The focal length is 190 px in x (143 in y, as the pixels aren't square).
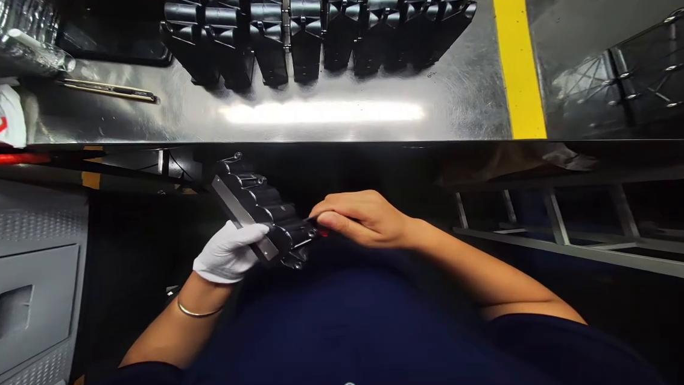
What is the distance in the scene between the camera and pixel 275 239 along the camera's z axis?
0.175 m

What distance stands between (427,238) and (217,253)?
22.1cm

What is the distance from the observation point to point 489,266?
0.834ft

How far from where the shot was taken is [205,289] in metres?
0.210

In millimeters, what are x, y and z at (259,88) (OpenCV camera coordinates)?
(-128, -210, 269)

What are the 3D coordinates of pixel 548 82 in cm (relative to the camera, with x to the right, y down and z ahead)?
(30.3, -22.0, 33.9)

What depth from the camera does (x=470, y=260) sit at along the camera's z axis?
245 millimetres

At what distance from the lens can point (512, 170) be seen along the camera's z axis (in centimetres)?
73.8

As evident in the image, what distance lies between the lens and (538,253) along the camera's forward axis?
102.6 centimetres

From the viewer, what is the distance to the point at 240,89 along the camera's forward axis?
263 millimetres

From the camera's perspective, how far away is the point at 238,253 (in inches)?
8.14

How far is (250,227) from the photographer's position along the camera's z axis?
182mm

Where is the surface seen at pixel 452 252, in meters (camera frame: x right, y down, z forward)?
(0.119, 0.088, 0.238)
